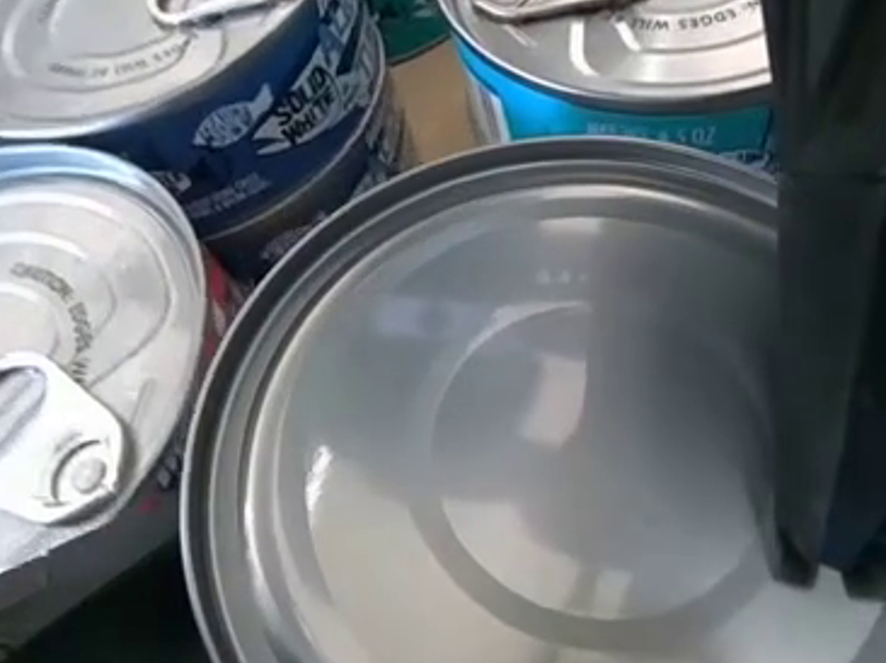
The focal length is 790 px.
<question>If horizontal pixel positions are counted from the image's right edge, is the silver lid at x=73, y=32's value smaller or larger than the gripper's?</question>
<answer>Larger</answer>
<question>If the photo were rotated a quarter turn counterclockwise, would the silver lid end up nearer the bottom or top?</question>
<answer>Bottom</answer>
